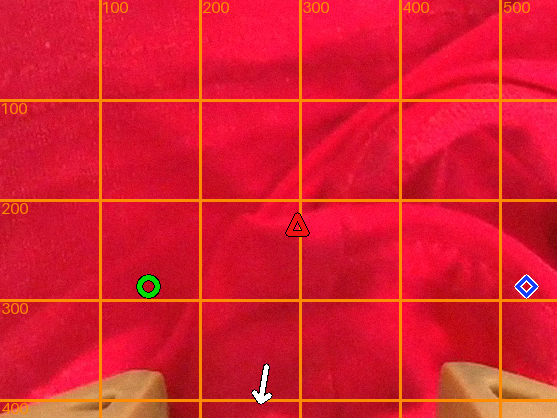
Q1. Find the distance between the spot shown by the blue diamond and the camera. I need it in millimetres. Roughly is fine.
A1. 102 mm

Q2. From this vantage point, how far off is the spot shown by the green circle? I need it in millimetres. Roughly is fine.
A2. 106 mm

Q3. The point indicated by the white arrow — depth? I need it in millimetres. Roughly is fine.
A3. 100 mm

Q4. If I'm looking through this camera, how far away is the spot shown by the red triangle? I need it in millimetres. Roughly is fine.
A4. 100 mm

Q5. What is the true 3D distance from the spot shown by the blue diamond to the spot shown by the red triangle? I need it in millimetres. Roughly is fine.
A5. 40 mm

